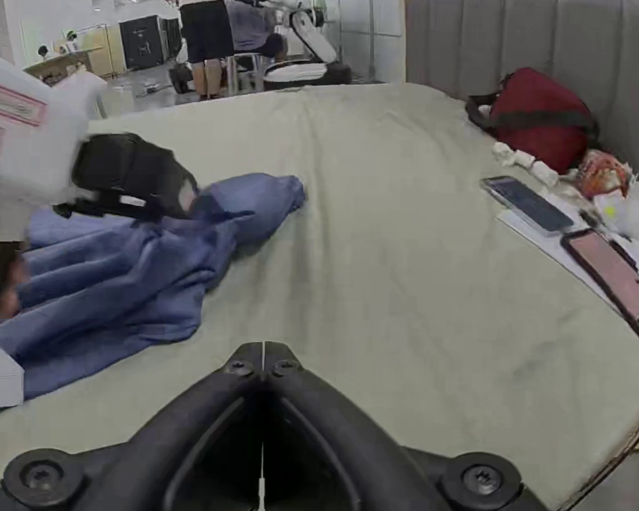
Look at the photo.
Prompt: Tell me: the surface at (348, 21) or the surface at (39, 353), which is nearer the camera? Reply in plain English.
Response: The surface at (39, 353) is closer.

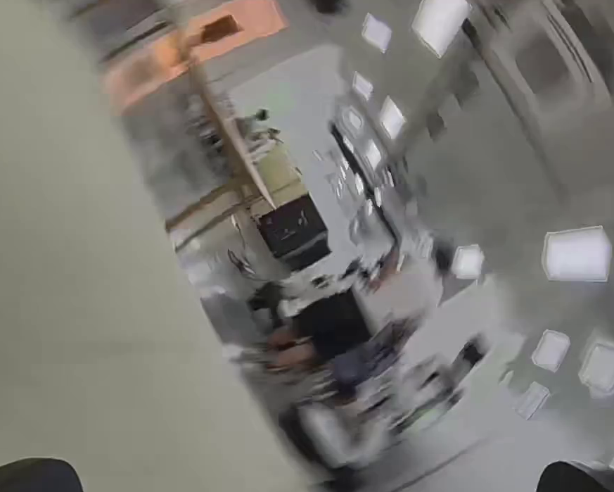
Prompt: Tell me: the surface at (359, 215) or the surface at (505, 465), which is nearer the camera? Reply in plain English.
Response: The surface at (505, 465) is closer.

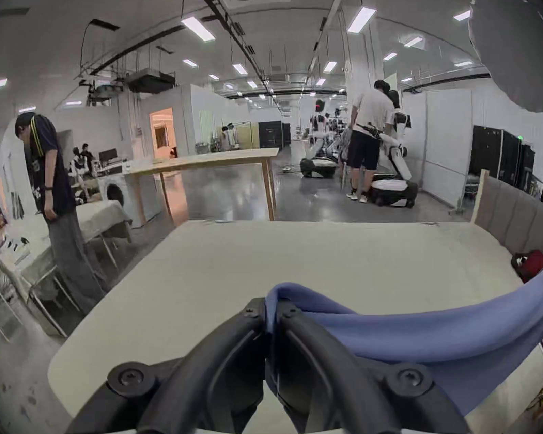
Prompt: Tell me: the surface at (210, 125) or the surface at (335, 63), which is nearer the camera? Reply in plain English.
Response: The surface at (335, 63) is closer.

